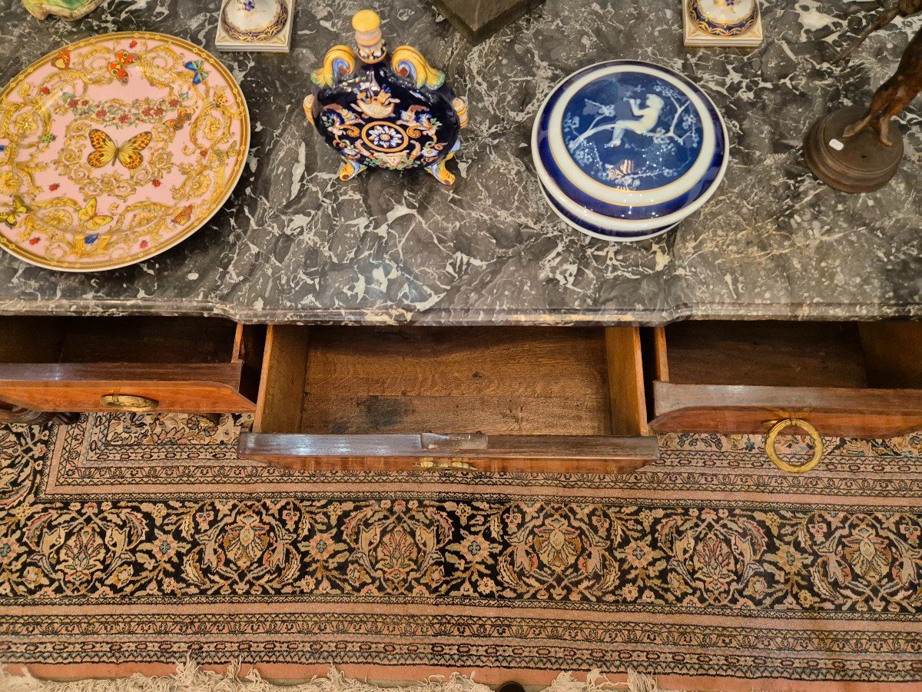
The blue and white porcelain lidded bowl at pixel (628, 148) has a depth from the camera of 78 centimetres.
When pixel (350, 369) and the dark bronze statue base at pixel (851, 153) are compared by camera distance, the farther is pixel (350, 369).
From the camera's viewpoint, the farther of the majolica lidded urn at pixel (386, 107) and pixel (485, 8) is pixel (485, 8).
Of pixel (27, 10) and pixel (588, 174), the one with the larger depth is pixel (27, 10).
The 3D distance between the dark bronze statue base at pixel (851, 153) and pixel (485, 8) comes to 46 centimetres.
